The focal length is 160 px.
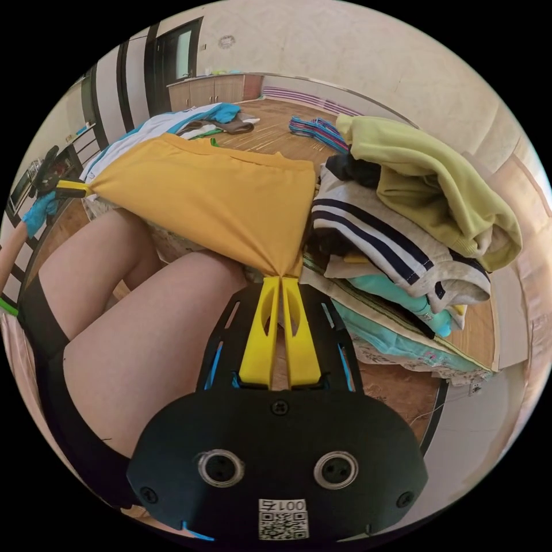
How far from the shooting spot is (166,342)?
0.14 meters

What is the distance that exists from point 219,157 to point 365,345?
0.59m

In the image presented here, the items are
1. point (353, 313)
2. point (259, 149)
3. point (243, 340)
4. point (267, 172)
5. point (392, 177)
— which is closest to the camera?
point (243, 340)

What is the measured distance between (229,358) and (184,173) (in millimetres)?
386

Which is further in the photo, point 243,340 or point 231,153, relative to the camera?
point 231,153

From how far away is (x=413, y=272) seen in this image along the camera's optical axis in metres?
0.13

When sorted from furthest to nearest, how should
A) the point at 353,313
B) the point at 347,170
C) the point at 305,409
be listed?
the point at 353,313 > the point at 347,170 > the point at 305,409

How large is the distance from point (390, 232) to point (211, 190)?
11.54 inches

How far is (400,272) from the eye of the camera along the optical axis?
135mm

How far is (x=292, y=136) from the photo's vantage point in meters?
0.52

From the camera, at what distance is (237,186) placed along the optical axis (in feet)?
0.90

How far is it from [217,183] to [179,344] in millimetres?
289

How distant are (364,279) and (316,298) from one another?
0.454 ft

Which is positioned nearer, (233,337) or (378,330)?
(233,337)

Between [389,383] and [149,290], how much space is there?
119.6 centimetres

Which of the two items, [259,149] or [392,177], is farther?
[259,149]

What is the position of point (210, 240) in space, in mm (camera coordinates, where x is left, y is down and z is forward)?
(100, -59, 223)

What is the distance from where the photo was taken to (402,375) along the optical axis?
75.3cm

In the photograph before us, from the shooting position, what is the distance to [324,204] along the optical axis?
0.19 m

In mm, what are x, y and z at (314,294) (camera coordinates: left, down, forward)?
(-24, 9, 100)

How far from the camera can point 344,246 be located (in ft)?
0.59

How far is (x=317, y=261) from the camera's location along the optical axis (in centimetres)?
26.2

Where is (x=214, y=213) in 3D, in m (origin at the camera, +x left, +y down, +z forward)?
(0.101, -0.108, 0.236)
